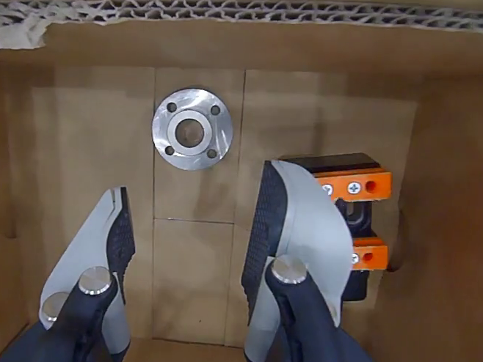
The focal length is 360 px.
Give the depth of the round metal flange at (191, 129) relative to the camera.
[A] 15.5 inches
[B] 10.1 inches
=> B
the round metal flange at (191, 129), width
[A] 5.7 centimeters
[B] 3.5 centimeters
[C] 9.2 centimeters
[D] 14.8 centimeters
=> A
